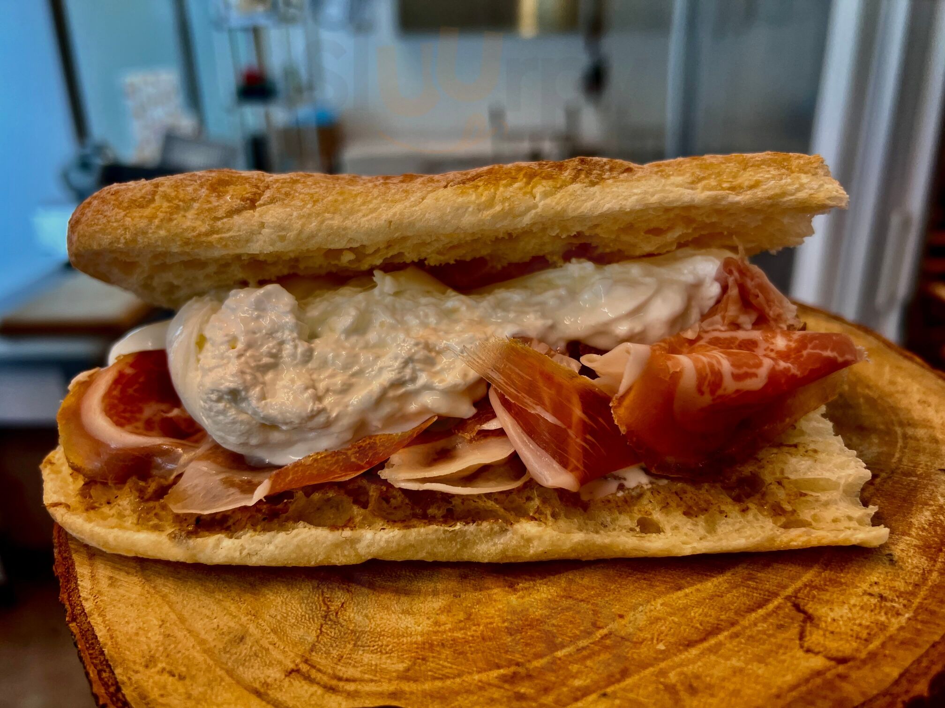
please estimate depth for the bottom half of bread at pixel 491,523 17.3cm
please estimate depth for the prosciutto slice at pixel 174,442 19.1cm
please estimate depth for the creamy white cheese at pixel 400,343 18.1cm
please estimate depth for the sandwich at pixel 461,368 18.1cm
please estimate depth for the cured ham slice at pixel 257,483 17.9cm
